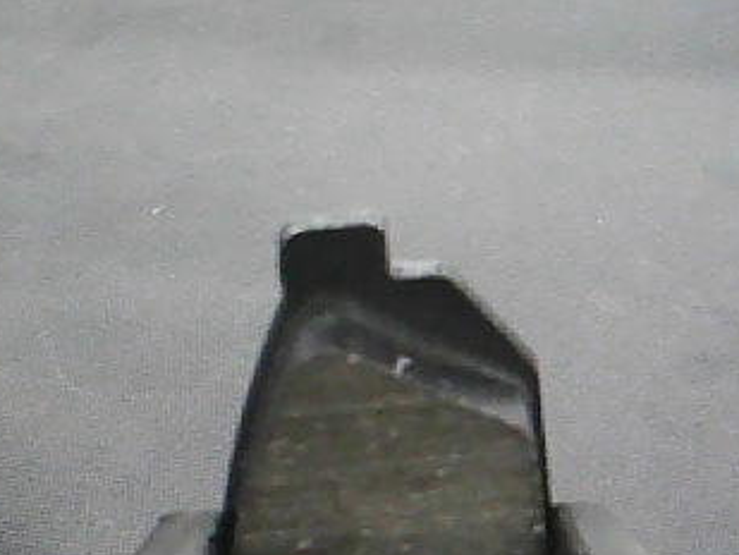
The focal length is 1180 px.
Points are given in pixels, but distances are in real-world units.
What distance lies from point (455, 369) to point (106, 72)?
2.470 ft

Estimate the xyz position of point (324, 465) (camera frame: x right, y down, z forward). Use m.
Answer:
(-0.004, 0.018, 0.112)

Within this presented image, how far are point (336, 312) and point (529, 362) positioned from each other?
2.1 centimetres

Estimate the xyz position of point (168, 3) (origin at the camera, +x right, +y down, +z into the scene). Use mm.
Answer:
(-158, -215, 935)

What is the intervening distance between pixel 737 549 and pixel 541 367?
129mm

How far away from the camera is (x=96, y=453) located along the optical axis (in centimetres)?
50.6

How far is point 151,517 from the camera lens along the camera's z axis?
47.4cm

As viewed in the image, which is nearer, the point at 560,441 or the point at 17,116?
the point at 560,441

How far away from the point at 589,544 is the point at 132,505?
15.64 inches

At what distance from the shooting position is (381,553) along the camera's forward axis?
111 mm

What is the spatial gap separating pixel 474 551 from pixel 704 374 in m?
0.456

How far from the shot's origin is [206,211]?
2.203 feet

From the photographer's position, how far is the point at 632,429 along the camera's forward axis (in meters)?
0.512

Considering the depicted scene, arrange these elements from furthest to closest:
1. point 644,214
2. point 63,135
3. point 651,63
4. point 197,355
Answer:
point 651,63
point 63,135
point 644,214
point 197,355

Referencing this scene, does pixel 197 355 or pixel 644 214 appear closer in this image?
pixel 197 355

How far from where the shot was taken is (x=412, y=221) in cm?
65.9

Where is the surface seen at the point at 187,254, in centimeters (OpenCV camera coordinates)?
(-9.8, -1.2, 63.5)

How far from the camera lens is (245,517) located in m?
0.113

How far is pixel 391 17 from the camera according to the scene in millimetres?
903

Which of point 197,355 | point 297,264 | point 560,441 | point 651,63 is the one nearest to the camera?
point 297,264

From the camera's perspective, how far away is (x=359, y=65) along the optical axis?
2.735ft

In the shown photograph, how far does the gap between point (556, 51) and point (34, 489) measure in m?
0.515

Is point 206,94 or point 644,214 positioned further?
point 206,94
